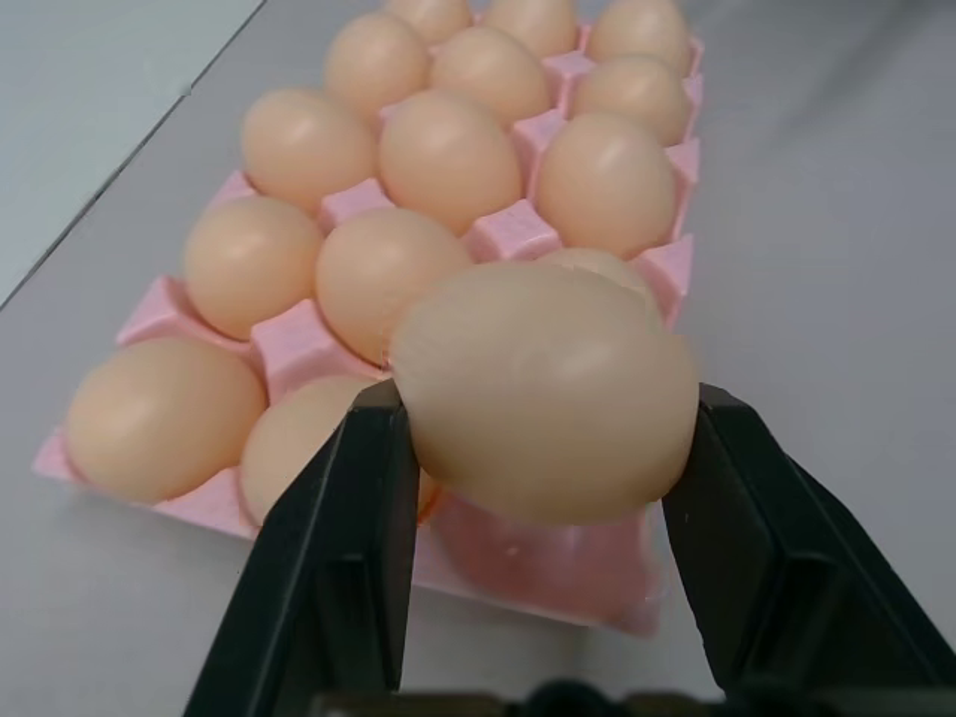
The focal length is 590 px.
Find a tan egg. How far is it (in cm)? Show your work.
Position in the image: (165, 417)
Edges: (123, 496), (199, 342)
Apparent size = √((199 - 123)² + (496 - 342)²) = 172 px
Actual size ≈ 3.6 cm
Depth = focal length × actual size / apparent size = 590 × 3.6 / 172 = 12.3 cm
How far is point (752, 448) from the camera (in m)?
0.074
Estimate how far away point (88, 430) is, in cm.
11.5
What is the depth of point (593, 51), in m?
0.214
